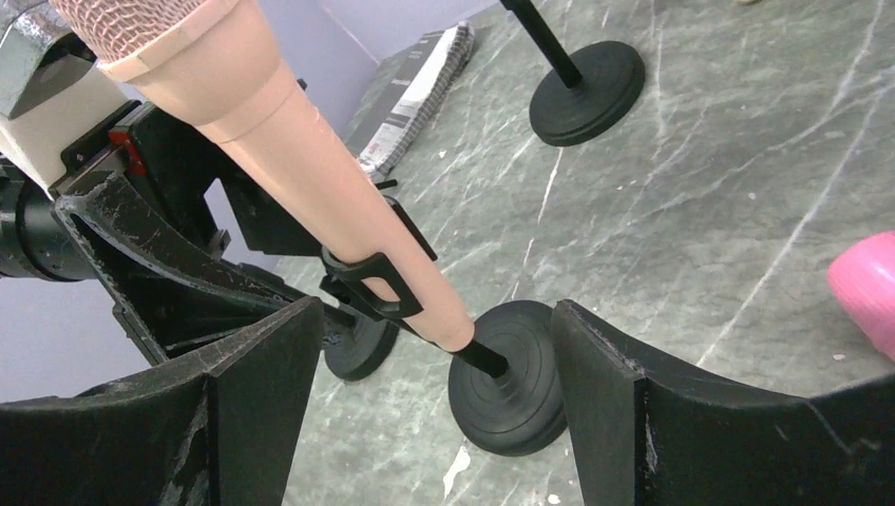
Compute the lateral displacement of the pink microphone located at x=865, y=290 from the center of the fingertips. right by 183 mm
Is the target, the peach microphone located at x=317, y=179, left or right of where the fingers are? left
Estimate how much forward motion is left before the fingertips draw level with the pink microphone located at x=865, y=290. approx. 32 mm
